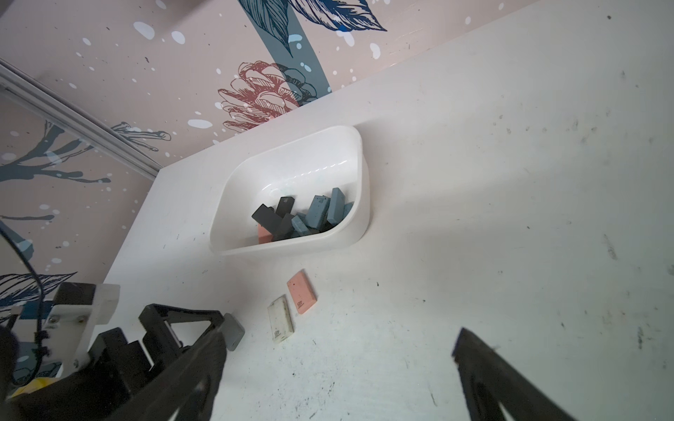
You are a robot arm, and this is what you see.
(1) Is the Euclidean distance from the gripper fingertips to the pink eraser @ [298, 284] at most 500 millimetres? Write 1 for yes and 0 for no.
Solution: 1
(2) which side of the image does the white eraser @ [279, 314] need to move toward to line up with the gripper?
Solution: Right
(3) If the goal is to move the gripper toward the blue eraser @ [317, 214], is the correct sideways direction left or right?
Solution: Left
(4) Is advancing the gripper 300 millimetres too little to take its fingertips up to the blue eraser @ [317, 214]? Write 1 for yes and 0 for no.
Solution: 0
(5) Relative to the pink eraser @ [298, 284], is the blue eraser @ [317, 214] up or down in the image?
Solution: Up
